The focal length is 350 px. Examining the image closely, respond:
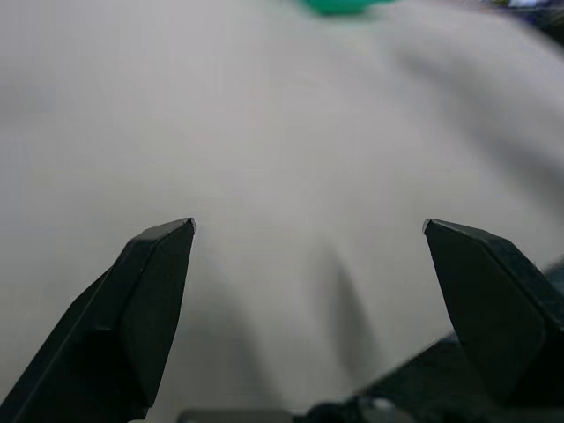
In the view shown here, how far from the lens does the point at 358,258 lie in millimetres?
152

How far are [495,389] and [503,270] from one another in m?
0.024

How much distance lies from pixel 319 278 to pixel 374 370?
0.039 meters

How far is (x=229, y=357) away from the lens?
0.110m

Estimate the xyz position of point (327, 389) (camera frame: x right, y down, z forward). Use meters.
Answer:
(0.015, 0.059, 0.116)

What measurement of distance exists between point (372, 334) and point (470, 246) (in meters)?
0.068

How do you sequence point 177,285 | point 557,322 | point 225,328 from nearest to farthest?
point 557,322
point 177,285
point 225,328

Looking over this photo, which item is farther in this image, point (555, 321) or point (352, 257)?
point (352, 257)

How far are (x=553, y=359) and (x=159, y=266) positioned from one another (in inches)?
2.93

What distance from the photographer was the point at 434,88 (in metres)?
0.292

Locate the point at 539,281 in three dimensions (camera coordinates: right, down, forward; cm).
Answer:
(4.8, 1.3, 6.4)

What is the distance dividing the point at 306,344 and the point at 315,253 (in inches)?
1.54

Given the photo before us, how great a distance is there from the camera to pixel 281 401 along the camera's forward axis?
108 mm

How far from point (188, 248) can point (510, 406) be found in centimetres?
7.9

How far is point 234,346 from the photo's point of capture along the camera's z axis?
0.370 feet

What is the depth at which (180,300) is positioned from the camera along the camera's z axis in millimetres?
88

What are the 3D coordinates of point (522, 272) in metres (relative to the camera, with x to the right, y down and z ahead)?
(0.046, 0.012, 0.066)

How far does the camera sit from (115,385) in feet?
0.211

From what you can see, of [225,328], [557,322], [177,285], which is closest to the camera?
[557,322]

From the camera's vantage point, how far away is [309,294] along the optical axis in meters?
0.136

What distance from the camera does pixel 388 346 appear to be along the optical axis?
0.430 ft

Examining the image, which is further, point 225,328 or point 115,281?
point 225,328

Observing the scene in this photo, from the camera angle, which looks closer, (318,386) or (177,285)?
(177,285)
